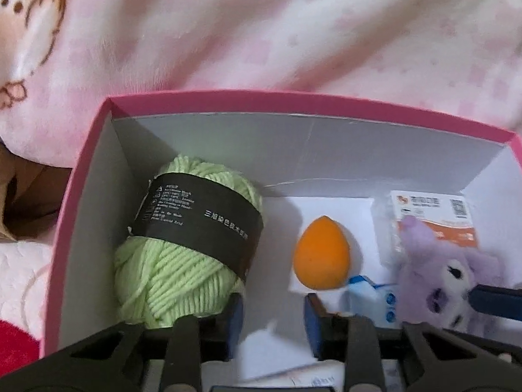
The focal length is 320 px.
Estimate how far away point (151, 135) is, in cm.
17.1
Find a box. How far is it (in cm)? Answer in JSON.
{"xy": [317, 153], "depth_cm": 20.2}
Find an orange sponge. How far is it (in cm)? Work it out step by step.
Location: (322, 249)
Edges: (321, 216), (321, 289)
Span in pixels = 289 − 216 = 73 px
Physical span ≈ 4.9 cm
Distance = focal length × physical span ÷ span in pixels = 320 × 4.9 ÷ 73 = 21.5 cm
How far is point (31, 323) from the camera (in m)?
0.179
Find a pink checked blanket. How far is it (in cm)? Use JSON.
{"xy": [28, 46], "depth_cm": 11.8}
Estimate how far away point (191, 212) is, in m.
0.161
